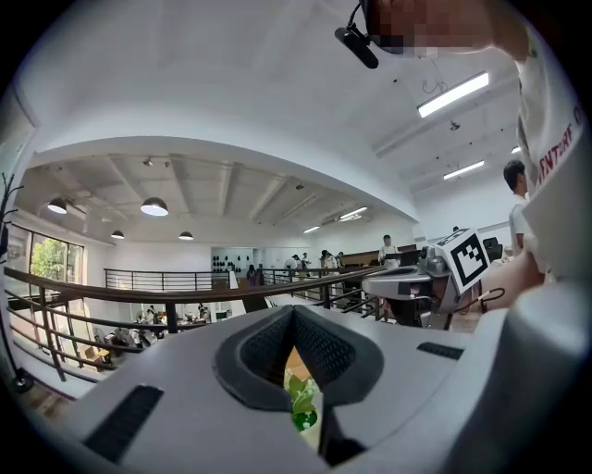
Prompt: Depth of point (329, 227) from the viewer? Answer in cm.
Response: 608.1 centimeters

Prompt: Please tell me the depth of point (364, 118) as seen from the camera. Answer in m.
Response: 2.038 meters

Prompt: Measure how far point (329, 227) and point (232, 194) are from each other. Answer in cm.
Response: 417.6 centimeters

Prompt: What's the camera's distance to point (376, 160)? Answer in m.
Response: 2.681 meters

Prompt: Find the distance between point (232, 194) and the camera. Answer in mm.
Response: 4630 millimeters

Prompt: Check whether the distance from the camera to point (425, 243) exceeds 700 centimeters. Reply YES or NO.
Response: NO

